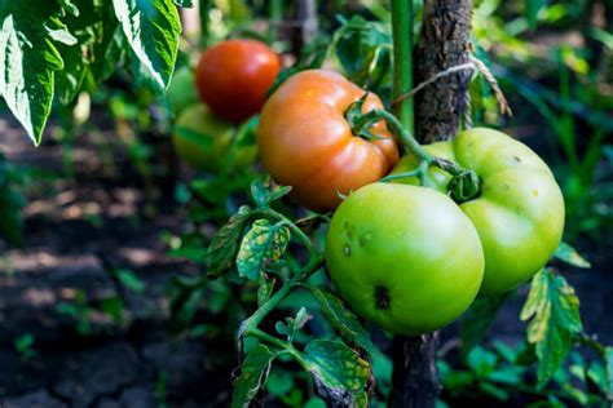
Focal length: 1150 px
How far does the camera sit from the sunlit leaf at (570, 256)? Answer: Approximately 71.5 cm.
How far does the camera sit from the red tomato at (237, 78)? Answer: Approximately 91.6 cm.
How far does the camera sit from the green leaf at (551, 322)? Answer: Approximately 71.8 cm.
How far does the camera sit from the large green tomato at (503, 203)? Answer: Approximately 60.6 cm.
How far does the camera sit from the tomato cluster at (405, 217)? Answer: Approximately 56.8 cm.
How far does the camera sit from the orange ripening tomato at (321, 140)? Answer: Approximately 64.4 cm.
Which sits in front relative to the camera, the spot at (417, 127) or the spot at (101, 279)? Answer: Pretty sure it's the spot at (417, 127).
